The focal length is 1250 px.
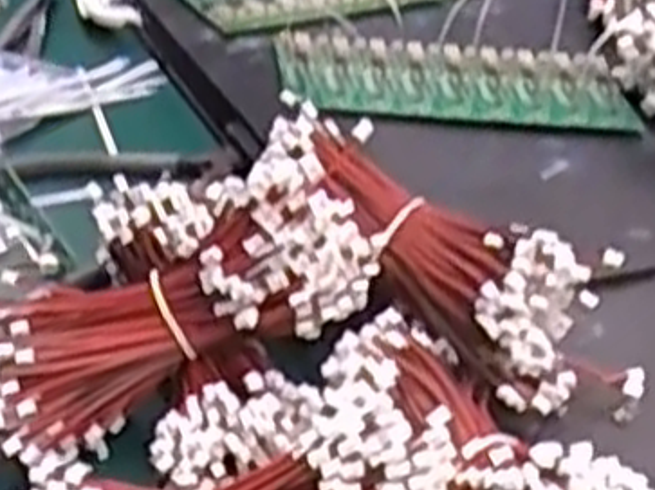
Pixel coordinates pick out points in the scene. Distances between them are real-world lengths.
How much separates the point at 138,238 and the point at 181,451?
0.108m

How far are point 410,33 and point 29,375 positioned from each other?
351mm

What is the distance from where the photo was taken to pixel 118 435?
49.9cm

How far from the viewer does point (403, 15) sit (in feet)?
2.447

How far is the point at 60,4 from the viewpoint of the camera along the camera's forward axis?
778 mm

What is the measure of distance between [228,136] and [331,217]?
17.2 centimetres

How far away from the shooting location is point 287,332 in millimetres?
500

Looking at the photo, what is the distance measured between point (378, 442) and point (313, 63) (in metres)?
0.321

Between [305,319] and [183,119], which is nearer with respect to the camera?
[305,319]

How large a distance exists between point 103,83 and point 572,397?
1.133 feet

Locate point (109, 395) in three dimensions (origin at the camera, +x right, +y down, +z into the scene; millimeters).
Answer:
(-86, 59, 484)

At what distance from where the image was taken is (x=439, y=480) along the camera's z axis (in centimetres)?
41.5

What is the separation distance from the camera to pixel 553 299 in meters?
0.512

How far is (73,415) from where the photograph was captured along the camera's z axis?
47.6 cm

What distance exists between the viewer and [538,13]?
0.819 m

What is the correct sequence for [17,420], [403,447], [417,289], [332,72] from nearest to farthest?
1. [403,447]
2. [17,420]
3. [417,289]
4. [332,72]

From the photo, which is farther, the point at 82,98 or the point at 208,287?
the point at 82,98

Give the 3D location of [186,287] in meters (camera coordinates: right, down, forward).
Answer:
(-0.054, 0.016, 0.479)

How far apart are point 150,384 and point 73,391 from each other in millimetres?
34

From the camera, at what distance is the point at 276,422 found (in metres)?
0.472

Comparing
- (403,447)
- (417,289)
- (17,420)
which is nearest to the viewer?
(403,447)

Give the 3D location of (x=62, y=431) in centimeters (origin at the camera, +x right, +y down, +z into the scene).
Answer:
(-10.3, 7.2, 47.6)

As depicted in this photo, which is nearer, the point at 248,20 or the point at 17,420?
the point at 17,420
